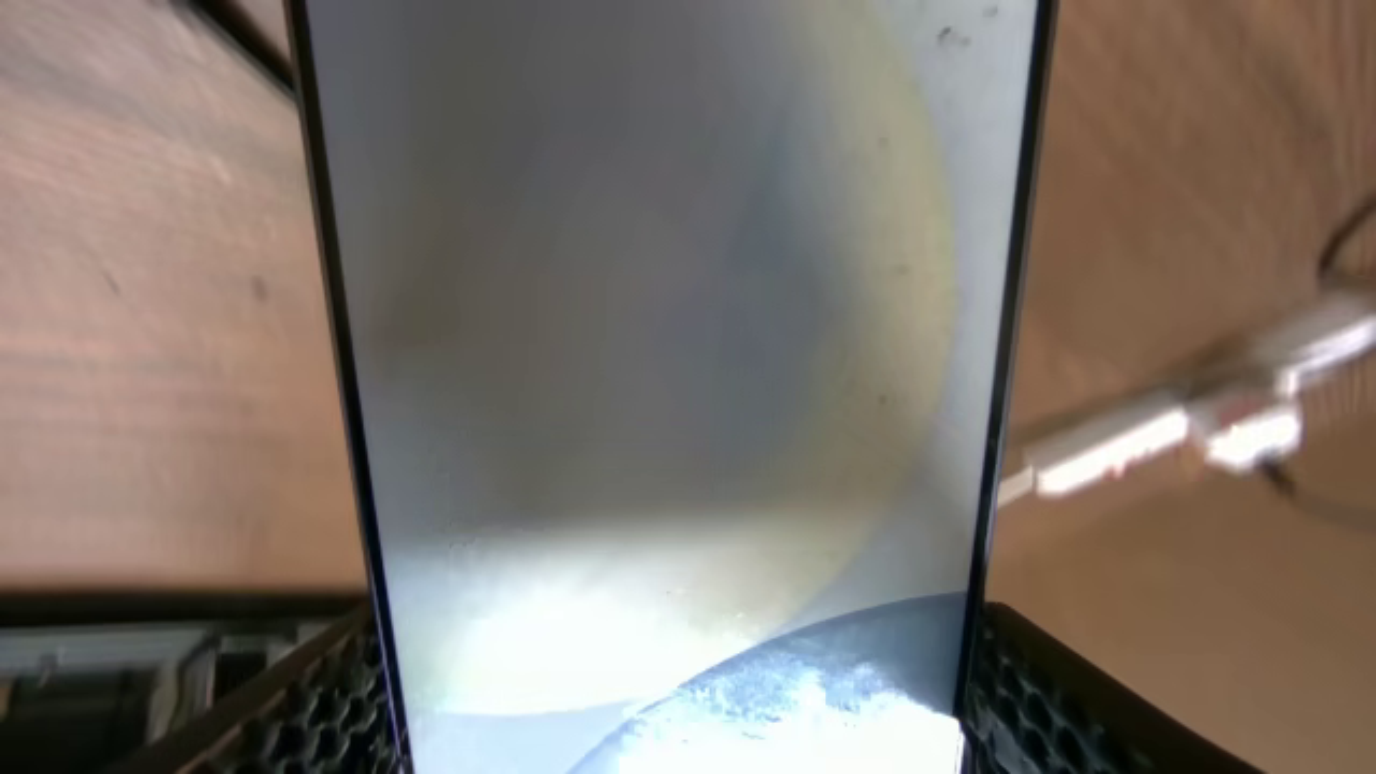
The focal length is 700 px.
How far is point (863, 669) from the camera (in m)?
0.081
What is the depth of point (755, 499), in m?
0.073
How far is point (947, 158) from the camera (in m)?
0.062
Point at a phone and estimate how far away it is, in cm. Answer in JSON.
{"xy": [676, 203], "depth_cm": 6.3}
